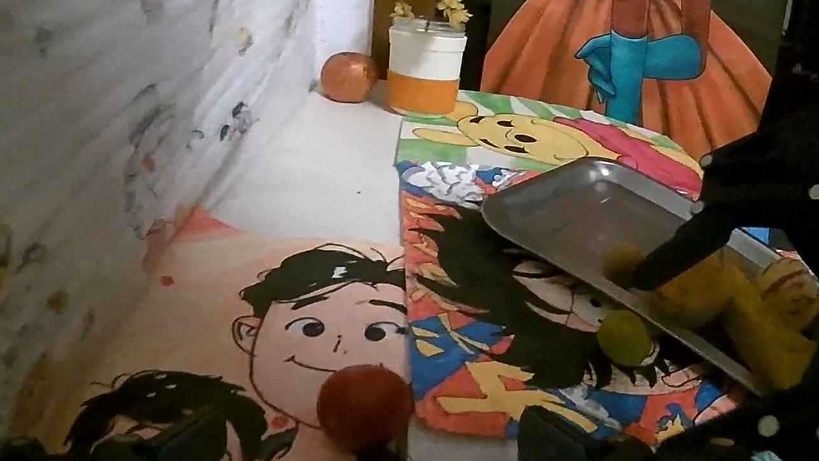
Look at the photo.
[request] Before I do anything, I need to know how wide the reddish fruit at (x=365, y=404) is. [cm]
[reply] 3.3 cm.
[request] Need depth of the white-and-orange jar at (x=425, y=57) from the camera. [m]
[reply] 0.443 m.
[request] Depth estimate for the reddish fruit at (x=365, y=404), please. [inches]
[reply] 5.9 in.
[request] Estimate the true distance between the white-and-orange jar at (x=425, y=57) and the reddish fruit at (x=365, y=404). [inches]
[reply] 16.1 in.
